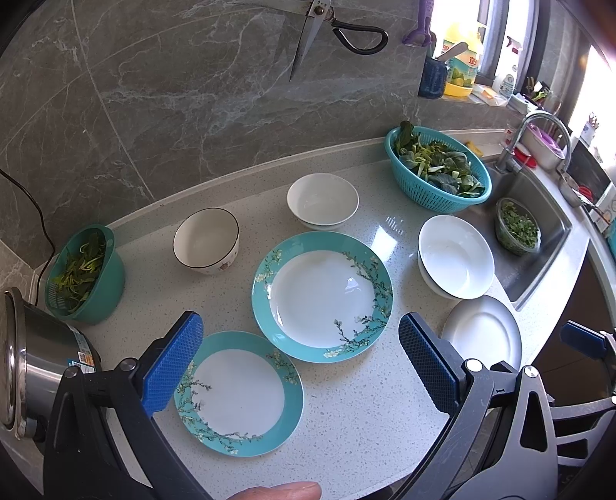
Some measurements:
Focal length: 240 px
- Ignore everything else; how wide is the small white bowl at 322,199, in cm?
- Roughly 11.4 centimeters.
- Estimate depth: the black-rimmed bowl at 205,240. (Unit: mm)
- It's roughly 434 millimeters from the lens.
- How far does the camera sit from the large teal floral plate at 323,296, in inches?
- About 14.8 inches from the camera.
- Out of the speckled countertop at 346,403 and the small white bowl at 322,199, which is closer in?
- The speckled countertop is the nearer one.
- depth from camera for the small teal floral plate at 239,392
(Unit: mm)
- It's roughly 296 millimeters from the lens.
